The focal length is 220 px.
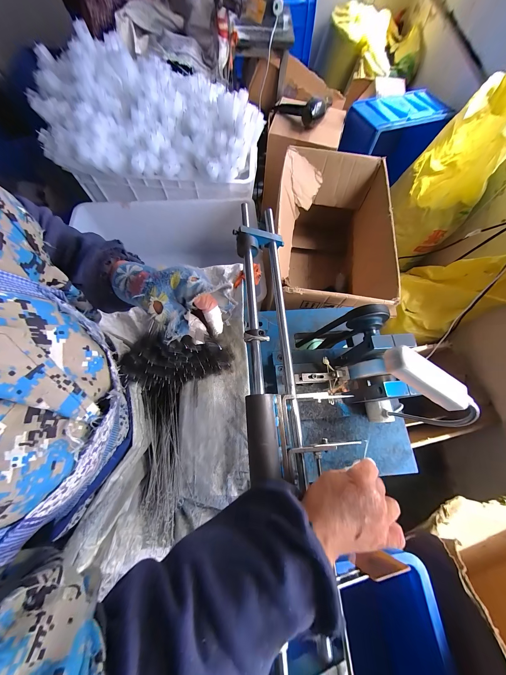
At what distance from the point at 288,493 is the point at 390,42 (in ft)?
7.78

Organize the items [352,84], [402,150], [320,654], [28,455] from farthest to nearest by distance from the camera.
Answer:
[352,84]
[402,150]
[320,654]
[28,455]

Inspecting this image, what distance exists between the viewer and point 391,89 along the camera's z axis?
1.17 m

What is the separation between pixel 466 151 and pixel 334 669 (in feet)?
3.65

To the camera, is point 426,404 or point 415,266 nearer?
point 426,404

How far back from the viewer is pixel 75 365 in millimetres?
204

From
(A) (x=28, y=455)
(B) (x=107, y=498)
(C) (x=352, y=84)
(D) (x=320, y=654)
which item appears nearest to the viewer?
(A) (x=28, y=455)

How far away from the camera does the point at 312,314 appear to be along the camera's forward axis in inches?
19.21

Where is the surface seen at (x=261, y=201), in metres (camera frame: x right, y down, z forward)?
(0.057, -0.900, 1.483)

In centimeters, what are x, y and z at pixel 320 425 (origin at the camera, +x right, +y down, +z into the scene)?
(12.3, 16.2, 41.2)

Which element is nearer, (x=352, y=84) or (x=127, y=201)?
(x=127, y=201)

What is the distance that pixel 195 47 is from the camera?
0.90 meters

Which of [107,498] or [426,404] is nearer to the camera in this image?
[107,498]

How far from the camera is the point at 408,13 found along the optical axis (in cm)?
133.6

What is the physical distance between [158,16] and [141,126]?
579 mm

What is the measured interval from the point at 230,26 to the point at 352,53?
1.20m

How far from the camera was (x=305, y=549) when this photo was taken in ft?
0.63

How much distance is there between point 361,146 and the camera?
1004mm

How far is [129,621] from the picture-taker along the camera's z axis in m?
0.18

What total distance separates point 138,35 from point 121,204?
668 mm

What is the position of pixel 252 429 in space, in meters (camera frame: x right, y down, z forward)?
(-0.001, 0.119, 0.293)

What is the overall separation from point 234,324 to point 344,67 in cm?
243.7

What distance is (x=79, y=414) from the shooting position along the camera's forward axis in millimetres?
193
